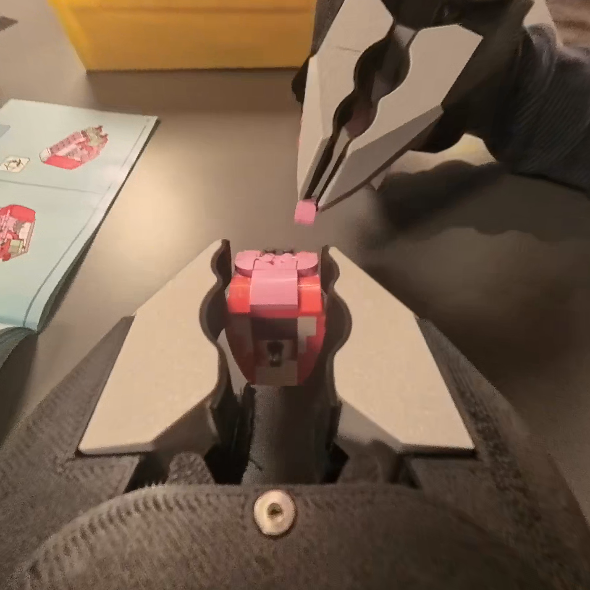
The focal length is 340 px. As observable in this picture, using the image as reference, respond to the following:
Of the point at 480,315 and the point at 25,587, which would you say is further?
the point at 480,315

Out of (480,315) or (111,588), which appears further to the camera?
(480,315)

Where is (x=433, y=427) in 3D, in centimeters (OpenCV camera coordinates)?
(2.7, 2.6, 6.9)

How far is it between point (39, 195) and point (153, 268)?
101mm

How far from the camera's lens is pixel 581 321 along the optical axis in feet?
0.68

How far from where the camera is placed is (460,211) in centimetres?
24.9

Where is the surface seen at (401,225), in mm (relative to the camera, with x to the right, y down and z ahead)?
(72, -49, 235)

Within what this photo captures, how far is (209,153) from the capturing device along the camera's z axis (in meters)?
0.26

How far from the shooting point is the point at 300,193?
14.0cm

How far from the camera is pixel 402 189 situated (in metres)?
0.26

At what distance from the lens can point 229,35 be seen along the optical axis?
293 mm

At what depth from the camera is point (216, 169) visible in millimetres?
246

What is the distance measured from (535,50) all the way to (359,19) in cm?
13.2

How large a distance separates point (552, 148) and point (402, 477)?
10.61 inches

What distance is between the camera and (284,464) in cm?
15.0

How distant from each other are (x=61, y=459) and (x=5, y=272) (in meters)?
0.17

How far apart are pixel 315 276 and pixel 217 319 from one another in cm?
4.0

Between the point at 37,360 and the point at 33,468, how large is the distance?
129 mm

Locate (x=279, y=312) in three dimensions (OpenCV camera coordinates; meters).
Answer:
(-0.005, 0.005, 0.112)

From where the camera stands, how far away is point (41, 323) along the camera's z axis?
0.17 meters
